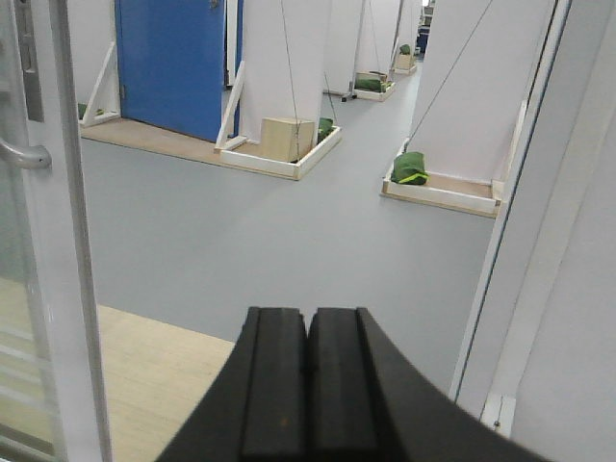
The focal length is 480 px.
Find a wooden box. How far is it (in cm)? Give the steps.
Pixel: (279, 140)
Endpoints: (286, 161), (288, 119)
Apparent size = sqrt((288 - 286)^2 + (161 - 119)^2) = 42 px
Actual size: about 26.5 cm
Distance = focal length * actual size / apparent size = 480 * 26.5 / 42 = 302.9 cm
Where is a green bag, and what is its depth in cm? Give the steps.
Pixel: (409, 170)
Endpoints: (394, 167), (423, 167)
Apparent size = 423 - 394 = 29 px
Actual size: about 17.6 cm
Distance = focal length * actual size / apparent size = 480 * 17.6 / 29 = 291.3 cm
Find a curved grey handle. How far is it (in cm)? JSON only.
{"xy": [29, 158], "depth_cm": 63.4}
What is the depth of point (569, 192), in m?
0.474
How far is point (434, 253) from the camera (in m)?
2.196
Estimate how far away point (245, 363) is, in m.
0.087
